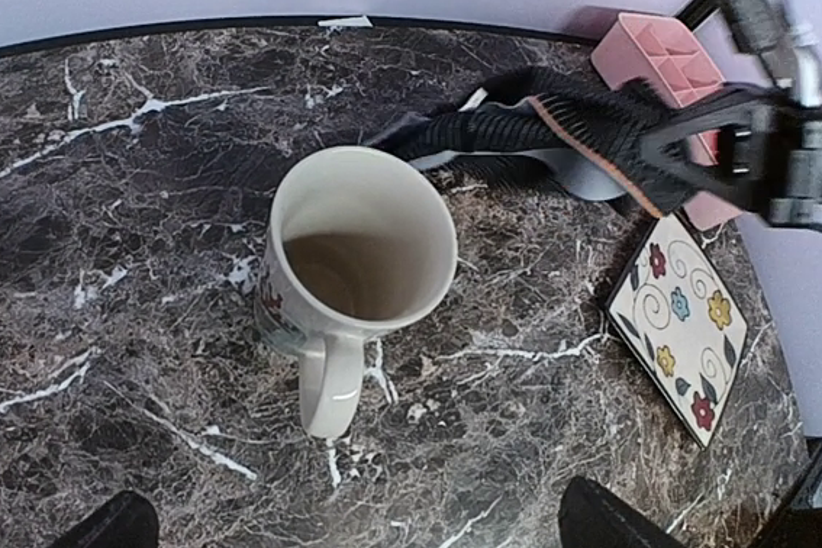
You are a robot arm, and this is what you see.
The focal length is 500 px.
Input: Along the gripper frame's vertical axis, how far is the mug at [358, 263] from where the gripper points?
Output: down by 4.7 centimetres
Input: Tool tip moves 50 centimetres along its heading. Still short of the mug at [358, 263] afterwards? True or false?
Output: false
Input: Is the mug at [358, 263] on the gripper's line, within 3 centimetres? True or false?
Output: false
